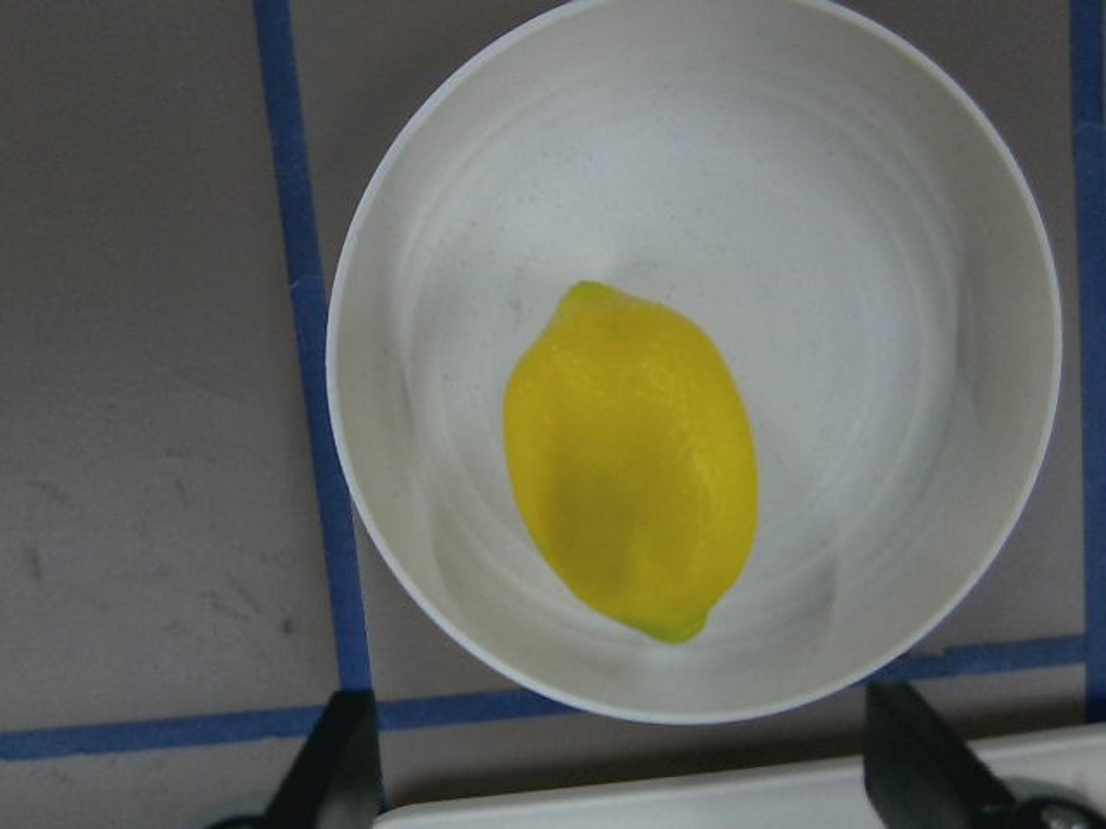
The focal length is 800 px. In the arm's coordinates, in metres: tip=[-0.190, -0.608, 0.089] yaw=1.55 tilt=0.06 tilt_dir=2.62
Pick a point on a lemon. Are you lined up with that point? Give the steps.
Lemon: pixel (628, 436)
Spot straight below the gripper: (598, 631)
Error right in the image: about 0.006 m
Error up in the image: about 0.051 m
Image right, in the arm's axes = (cos(yaw), sin(yaw)) = (cos(1.55), sin(1.55)) = (0.021, 1.000)
Image up, in the arm's axes = (-sin(yaw), cos(yaw)) = (-1.000, 0.021)
Move = error right * image right + error up * image up = 0.006 * (0.021, 1.000) + 0.051 * (-1.000, 0.021) = (-0.051, 0.007) m
New position = tip + move = (-0.190, -0.608) + (-0.051, 0.007) = (-0.241, -0.601) m
Length of the move = sqrt((-0.051)^2 + 0.007^2) = 0.051 m
Lined up (within 0.02 m)? 0.051 >= 0.02, so no
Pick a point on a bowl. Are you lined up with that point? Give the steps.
Bowl: pixel (762, 164)
Spot straight below the gripper: (598, 631)
Error right in the image: about 0.052 m
Error up in the image: about 0.124 m
Image right, in the arm's axes = (cos(yaw), sin(yaw)) = (cos(1.55), sin(1.55)) = (0.021, 1.000)
Image up, in the arm's axes = (-sin(yaw), cos(yaw)) = (-1.000, 0.021)
Move = error right * image right + error up * image up = 0.052 * (0.021, 1.000) + 0.124 * (-1.000, 0.021) = (-0.123, 0.055) m
New position = tip + move = (-0.190, -0.608) + (-0.123, 0.055) = (-0.313, -0.553) m
Length of the move = sqrt((-0.123)^2 + 0.055^2) = 0.135 m
Lined up (within 0.02 m)? 0.135 >= 0.02, so no
